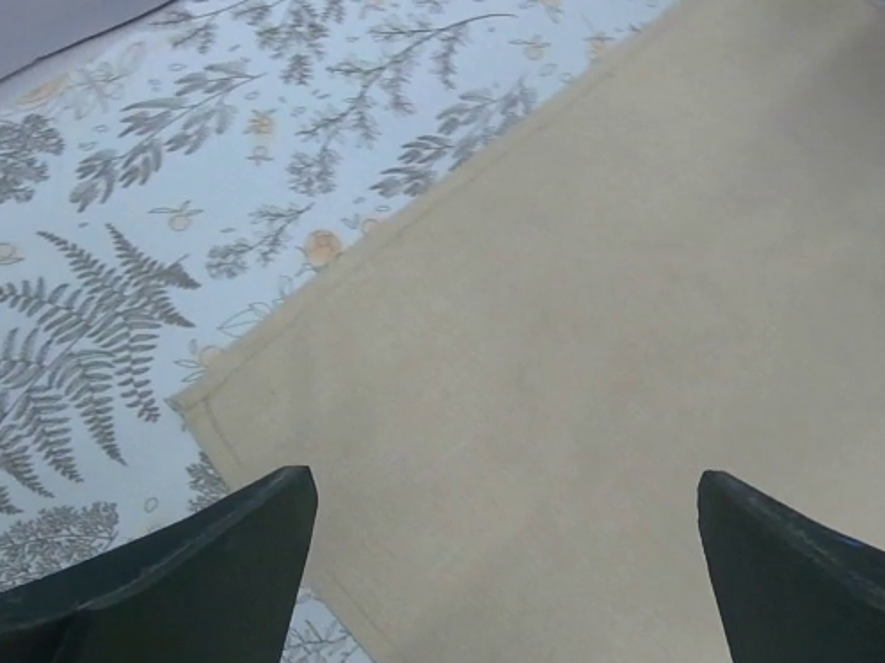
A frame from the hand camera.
Prompt: Question for the scene: gripper goes 36 centimeters ahead in its facing direction — is the fabric @ (x=756, y=260) still beyond it? Yes or no?
Response: no

